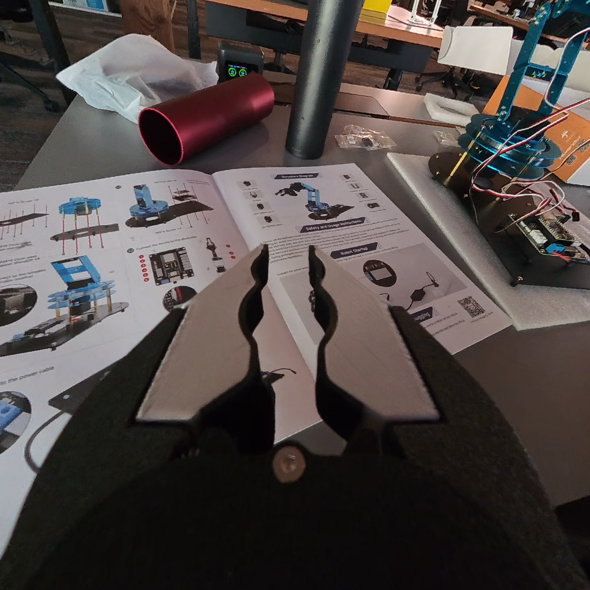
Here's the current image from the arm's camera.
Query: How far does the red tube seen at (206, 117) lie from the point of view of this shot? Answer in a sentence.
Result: Along the camera's viewing axis, the red tube seen at (206, 117) is 0.316 m out.
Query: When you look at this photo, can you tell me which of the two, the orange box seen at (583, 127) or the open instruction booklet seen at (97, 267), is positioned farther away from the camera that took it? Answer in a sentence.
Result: Between the orange box seen at (583, 127) and the open instruction booklet seen at (97, 267), the object deeper in the scene is the orange box.
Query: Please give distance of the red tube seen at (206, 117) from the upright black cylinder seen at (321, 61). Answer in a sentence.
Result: The Euclidean distance from the red tube seen at (206, 117) to the upright black cylinder seen at (321, 61) measures 0.143 m.
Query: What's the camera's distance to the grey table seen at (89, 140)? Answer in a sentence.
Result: Measured from the camera, the grey table seen at (89, 140) is 0.327 m away.
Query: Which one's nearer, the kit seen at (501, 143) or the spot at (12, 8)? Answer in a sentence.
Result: For the kit seen at (501, 143) versus the spot at (12, 8), closer to the camera is the kit seen at (501, 143).
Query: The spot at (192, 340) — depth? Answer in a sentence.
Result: Along the camera's viewing axis, the spot at (192, 340) is 0.083 m out.
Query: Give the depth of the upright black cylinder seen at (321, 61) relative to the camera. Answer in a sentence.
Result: Looking through the camera, the upright black cylinder seen at (321, 61) is about 0.306 m away.
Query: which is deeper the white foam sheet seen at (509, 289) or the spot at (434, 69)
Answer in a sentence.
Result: Of the white foam sheet seen at (509, 289) and the spot at (434, 69), the more distant from the viewpoint is the spot at (434, 69).
